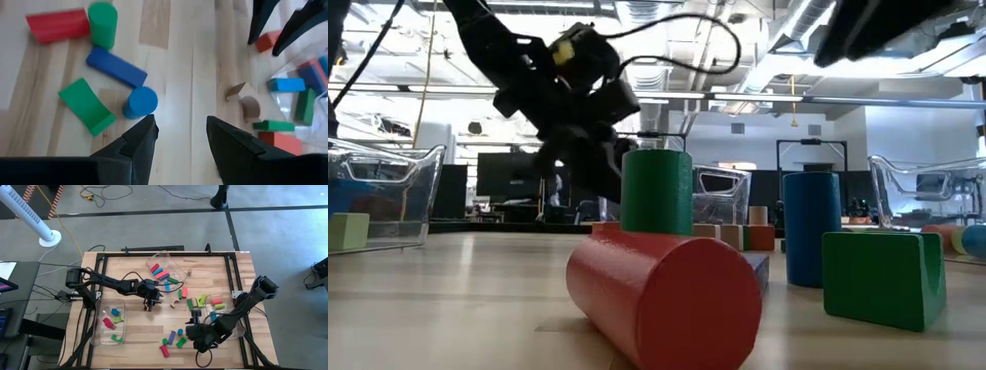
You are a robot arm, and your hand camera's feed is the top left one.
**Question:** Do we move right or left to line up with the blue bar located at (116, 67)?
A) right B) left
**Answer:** B)

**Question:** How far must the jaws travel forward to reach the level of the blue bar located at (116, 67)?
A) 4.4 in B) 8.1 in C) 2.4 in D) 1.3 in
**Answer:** A)

